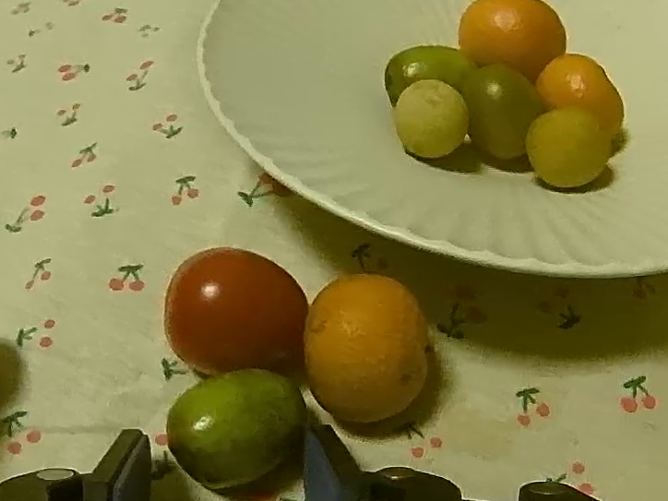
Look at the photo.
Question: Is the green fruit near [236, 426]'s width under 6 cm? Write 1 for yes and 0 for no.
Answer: 1

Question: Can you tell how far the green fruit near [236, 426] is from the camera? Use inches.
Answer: 6.0 in from the camera.

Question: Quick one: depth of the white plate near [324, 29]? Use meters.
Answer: It's roughly 0.250 m from the lens.

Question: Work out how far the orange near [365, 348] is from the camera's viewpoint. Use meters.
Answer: The orange near [365, 348] sits about 0.154 m away.

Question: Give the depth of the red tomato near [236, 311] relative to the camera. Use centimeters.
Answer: 16.7 cm from the camera.

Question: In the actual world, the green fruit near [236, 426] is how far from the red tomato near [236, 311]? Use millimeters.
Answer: Around 29 mm.

